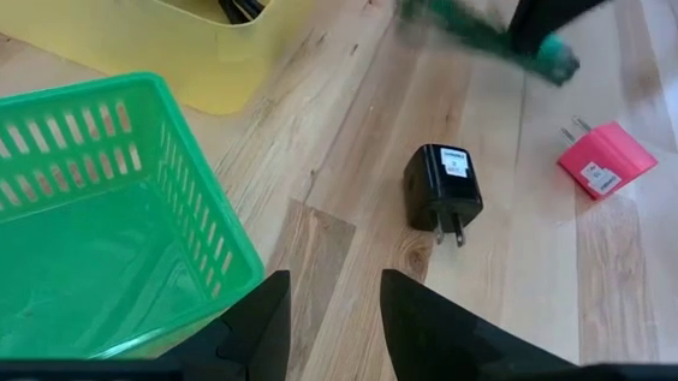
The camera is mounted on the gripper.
Question: is the green basket at column 87, row 252 down or up from the small black plug block at column 441, row 192 in the frame
Answer: Down.

Question: I need the small black plug block at column 441, row 192 at the green basket at column 87, row 252. Do I move it left or right in the picture?
Answer: Left.

Question: I'm curious, is the small black plug block at column 441, row 192 narrower than 9 cm? True or false?
Answer: True.

